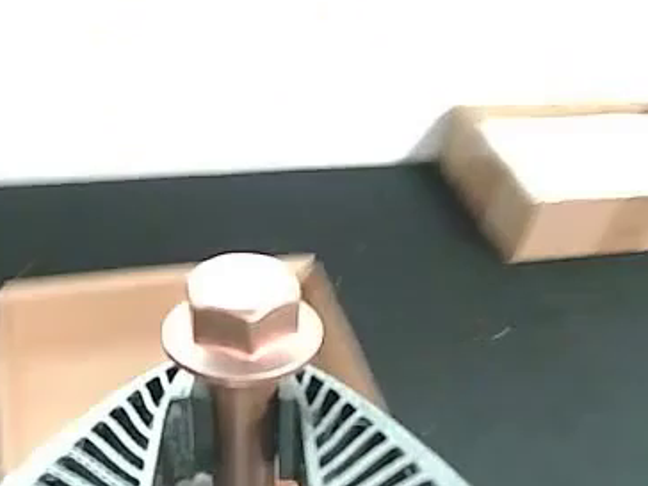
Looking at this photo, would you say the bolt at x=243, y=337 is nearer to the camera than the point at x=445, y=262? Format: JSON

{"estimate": true}

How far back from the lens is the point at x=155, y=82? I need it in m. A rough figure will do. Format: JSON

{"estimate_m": 0.47}

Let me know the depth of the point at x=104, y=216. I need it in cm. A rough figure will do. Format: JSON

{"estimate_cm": 48}

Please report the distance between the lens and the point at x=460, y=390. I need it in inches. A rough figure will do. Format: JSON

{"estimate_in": 17}

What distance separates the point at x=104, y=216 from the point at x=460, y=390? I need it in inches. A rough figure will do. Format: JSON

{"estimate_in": 9}

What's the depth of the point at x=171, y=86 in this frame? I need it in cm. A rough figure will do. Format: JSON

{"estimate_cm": 47}

